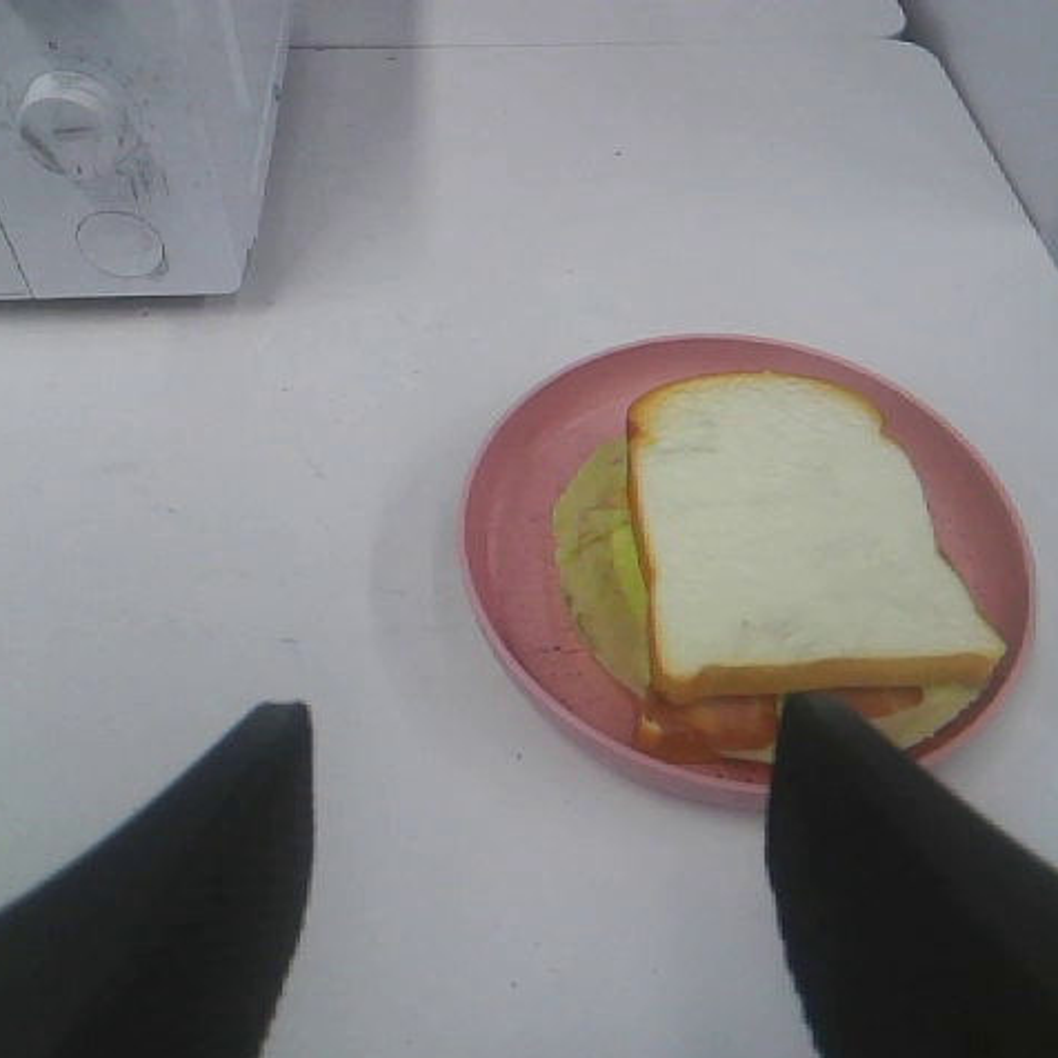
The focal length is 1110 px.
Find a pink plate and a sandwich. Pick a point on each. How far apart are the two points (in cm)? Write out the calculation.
Pink plate: pixel (523, 476), depth ≈ 44.5 cm
Sandwich: pixel (787, 536), depth ≈ 37.7 cm
Difference across the image ≈ 9.3 cm
Depth difference = 44.5 - 37.7 = 6.8 cm
Straight-line distance = √(difference across the image² + depth difference²) = √(9.3² + 6.8²) = 11.5 cm
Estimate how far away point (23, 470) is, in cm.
46.0
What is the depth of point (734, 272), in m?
0.55
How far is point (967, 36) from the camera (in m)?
0.65
